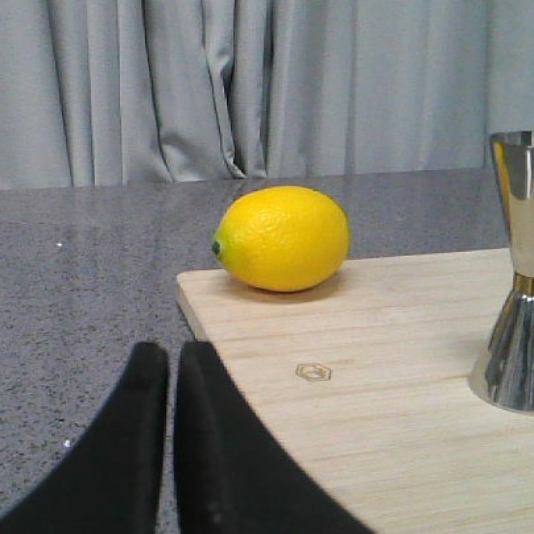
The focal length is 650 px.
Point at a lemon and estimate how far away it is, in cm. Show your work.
Location: (284, 235)
Edges: (214, 238), (350, 238)
Size in the image = 350 - 214 = 136 px
Actual size ~ 8.3 cm
Depth = focal length * actual size / size in the image = 650 * 8.3 / 136 = 39.7 cm
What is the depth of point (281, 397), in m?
0.295
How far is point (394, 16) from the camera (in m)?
0.782
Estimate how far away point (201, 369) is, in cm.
10.0
